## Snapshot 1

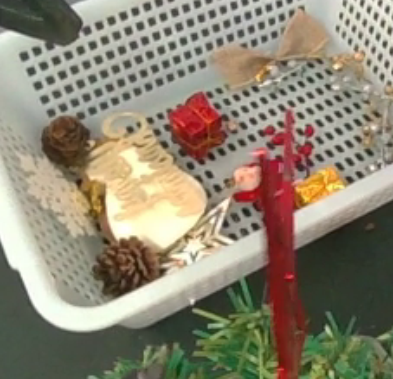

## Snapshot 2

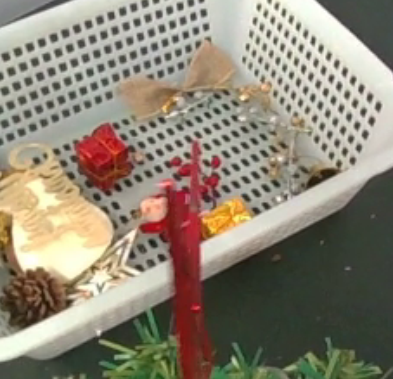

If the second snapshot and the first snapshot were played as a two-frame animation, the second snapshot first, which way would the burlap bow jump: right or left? right
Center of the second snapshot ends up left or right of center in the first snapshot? right
